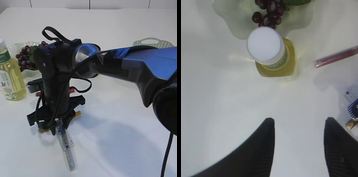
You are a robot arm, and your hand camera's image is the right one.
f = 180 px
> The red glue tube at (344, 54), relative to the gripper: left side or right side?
right
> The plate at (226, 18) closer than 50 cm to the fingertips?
yes
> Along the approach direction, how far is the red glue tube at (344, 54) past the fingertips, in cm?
28.4 cm
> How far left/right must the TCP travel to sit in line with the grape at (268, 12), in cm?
left by 6.1 cm
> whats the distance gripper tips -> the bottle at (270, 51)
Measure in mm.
105 mm
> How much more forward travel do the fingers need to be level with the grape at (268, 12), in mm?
302 mm
